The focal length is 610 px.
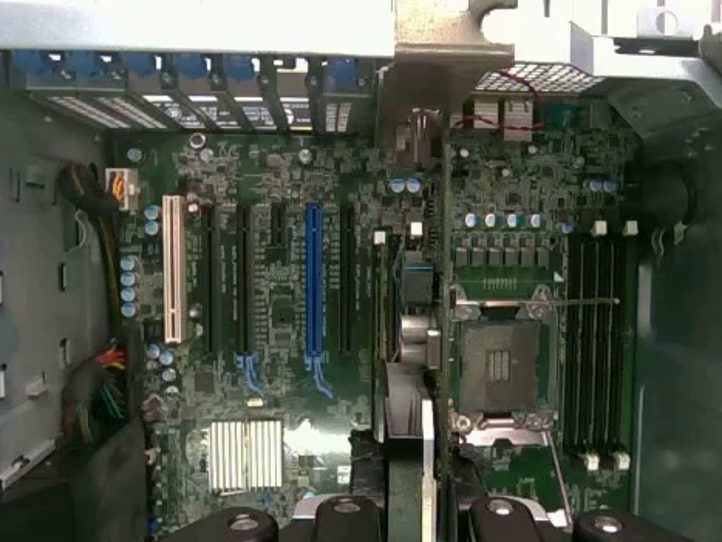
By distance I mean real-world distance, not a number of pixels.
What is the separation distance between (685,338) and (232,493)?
0.929 feet

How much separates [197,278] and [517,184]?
0.20 m

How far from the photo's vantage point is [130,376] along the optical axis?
1.154ft

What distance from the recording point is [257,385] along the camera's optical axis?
1.231ft

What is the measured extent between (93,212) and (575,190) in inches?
11.03

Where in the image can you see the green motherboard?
(279, 374)

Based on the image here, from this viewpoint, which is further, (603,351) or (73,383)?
(603,351)

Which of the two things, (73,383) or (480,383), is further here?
(480,383)

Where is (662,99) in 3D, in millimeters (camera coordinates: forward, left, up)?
(281, -143, 81)

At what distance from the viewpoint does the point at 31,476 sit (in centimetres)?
26.0

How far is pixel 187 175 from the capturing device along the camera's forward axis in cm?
36.7

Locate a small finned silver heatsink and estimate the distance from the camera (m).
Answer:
(248,454), 0.375 m

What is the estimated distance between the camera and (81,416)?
303 millimetres

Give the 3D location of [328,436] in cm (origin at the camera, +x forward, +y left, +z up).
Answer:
(38.0, 2.0, -10.3)

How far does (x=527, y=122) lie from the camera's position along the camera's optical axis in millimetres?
346

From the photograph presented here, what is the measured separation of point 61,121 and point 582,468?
36.0cm

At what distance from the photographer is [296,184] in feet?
1.22

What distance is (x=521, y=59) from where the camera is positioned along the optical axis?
8.77 inches

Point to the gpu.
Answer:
(427, 487)

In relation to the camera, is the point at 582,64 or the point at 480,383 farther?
the point at 480,383
